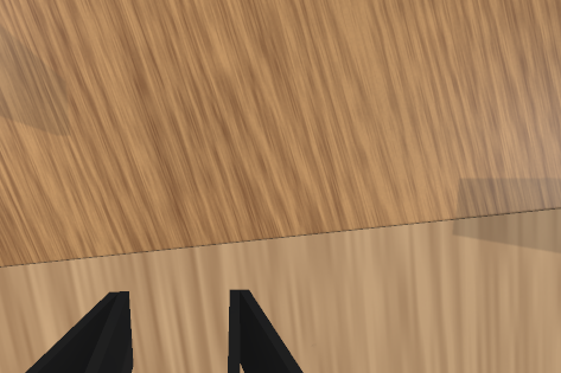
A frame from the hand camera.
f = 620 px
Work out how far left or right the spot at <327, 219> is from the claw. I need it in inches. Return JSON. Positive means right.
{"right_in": 1.4}

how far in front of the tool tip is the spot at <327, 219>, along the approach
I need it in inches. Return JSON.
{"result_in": 2.9}

